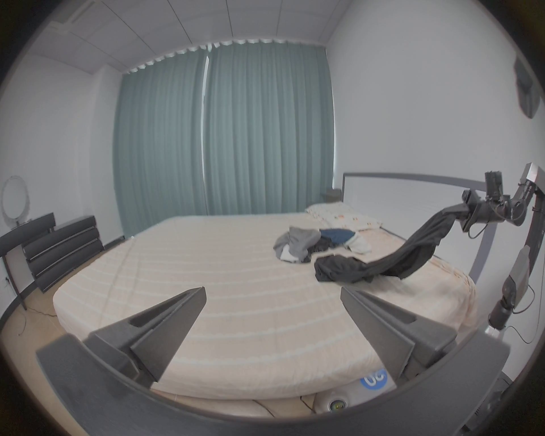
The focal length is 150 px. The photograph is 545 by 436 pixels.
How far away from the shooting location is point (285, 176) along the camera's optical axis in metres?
1.818

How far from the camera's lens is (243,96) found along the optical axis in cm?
150.4

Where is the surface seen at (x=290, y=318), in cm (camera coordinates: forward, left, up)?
(37.7, -5.4, -29.6)

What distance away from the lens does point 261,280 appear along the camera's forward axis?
55.1 centimetres

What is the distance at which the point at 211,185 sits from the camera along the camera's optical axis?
1.771m

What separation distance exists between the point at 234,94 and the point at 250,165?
97.2 centimetres

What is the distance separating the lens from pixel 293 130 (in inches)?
65.76

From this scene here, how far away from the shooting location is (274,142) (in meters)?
1.694

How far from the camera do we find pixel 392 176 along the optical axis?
33.56 inches

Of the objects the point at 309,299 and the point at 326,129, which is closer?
the point at 309,299

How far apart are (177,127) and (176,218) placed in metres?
1.193

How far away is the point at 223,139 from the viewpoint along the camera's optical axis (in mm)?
1634

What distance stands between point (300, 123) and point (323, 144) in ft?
1.348

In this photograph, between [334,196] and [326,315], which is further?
[334,196]

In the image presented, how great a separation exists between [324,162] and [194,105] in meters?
1.872

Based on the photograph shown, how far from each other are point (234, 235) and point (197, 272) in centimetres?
45.1

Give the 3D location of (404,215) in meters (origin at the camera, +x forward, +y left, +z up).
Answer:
(0.765, -0.870, 0.013)

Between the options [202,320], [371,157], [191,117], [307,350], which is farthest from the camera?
[191,117]

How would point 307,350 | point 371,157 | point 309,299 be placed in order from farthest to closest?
point 371,157 > point 309,299 > point 307,350

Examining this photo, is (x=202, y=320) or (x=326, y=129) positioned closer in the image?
(x=202, y=320)

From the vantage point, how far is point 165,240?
892mm

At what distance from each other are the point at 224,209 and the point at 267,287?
1.524 metres

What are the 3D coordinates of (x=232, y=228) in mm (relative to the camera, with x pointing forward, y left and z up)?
(1159, 316, -86)
